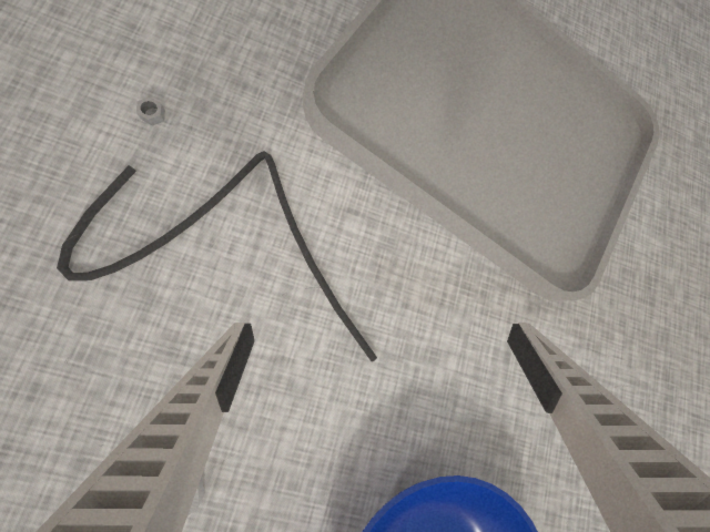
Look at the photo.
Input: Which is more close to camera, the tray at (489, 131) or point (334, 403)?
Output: Point (334, 403).
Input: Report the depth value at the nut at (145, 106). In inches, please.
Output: 7.7 in.
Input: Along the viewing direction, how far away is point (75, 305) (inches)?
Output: 6.9 in.
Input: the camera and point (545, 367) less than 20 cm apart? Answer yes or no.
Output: Yes.
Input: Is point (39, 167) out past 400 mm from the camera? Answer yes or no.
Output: No.
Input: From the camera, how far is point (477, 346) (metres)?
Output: 0.220 m.
